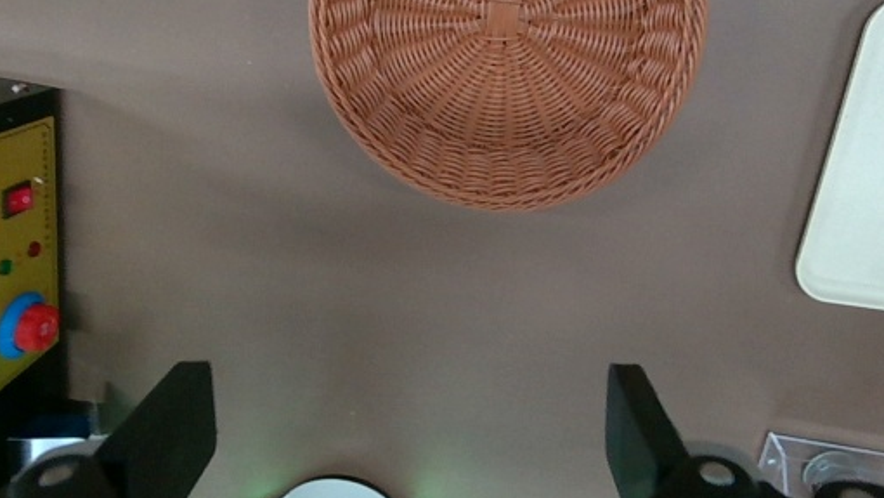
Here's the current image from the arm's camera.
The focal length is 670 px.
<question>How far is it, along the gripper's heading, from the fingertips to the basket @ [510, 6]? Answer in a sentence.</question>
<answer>Ignoring sideways offset, the basket is ahead of the fingertips along the gripper's pointing direction by 39.7 cm.</answer>
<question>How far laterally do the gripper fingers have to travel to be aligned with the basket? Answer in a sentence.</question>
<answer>To be in line with the basket, the fingertips should slide 5.0 cm right.</answer>
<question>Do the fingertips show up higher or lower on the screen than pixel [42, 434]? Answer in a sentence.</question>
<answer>The fingertips are higher in the photo.</answer>
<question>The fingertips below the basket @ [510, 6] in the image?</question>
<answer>Yes.</answer>
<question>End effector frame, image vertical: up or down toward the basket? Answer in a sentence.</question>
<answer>To line up on the basket, the camera view shows the gripper should go up.</answer>
